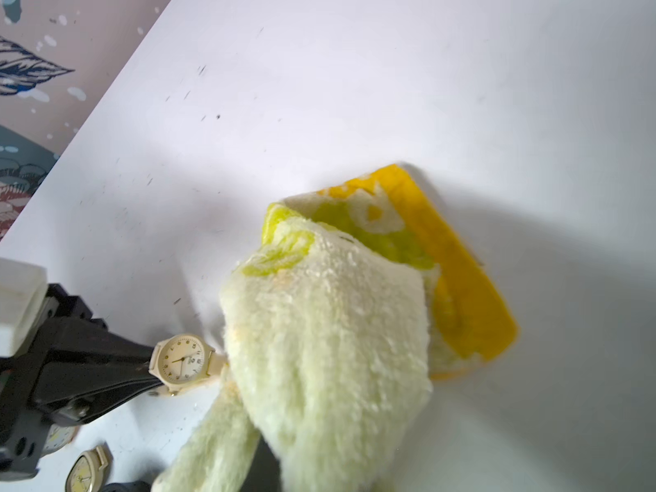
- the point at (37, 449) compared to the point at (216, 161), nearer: The point at (37, 449).
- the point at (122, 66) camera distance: 49.9 cm.
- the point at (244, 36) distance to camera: 32.9 cm.
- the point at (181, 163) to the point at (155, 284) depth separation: 4.5 cm.
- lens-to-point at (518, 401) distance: 13.6 cm.
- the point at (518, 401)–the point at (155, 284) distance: 27.9 cm.
